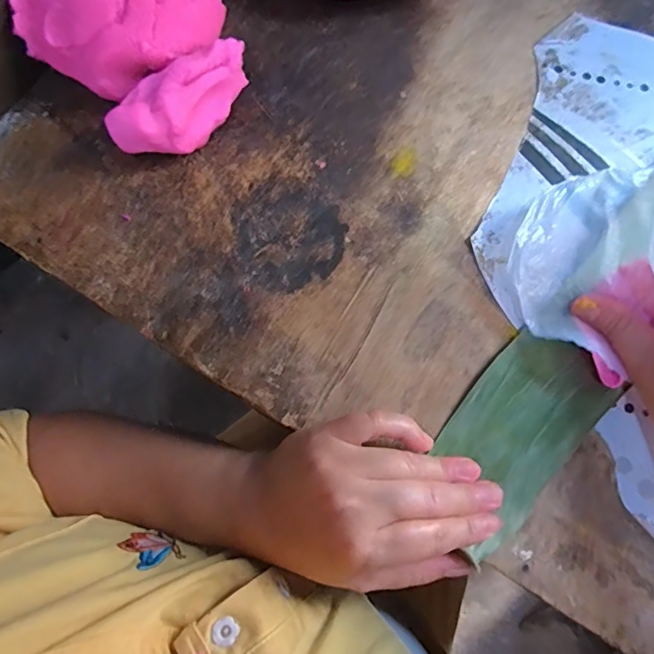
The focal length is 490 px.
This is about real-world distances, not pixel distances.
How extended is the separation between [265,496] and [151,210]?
0.592 ft

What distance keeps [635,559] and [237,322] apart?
0.806 ft

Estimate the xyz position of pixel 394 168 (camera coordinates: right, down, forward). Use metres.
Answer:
(0.043, -0.100, 0.310)

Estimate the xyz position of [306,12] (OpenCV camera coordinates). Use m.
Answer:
(-0.014, -0.215, 0.336)

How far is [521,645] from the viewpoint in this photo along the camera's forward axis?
0.887 metres

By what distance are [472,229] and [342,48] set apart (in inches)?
6.02

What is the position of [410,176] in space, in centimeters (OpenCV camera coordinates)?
(5.3, -9.4, 30.9)

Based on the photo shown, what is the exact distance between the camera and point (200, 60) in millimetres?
279

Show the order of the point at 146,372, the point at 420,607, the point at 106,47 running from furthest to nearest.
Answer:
the point at 146,372 → the point at 420,607 → the point at 106,47

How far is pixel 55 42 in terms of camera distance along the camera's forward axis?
27.9 centimetres

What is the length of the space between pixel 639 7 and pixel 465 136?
0.161 metres

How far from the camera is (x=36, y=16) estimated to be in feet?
0.899

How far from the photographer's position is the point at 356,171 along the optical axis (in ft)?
1.012

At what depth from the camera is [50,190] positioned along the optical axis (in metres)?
0.300

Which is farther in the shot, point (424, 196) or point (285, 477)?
point (424, 196)

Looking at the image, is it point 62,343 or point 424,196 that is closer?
point 424,196

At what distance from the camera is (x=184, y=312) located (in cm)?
28.2

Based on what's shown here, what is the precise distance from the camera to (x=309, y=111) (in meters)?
0.318

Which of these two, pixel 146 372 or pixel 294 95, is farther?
pixel 146 372

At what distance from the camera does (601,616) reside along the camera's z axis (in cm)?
24.6

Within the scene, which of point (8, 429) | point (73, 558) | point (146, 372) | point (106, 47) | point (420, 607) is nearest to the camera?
point (73, 558)

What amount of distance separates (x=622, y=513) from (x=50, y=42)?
40.9 centimetres

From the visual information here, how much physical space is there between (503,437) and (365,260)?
0.127m
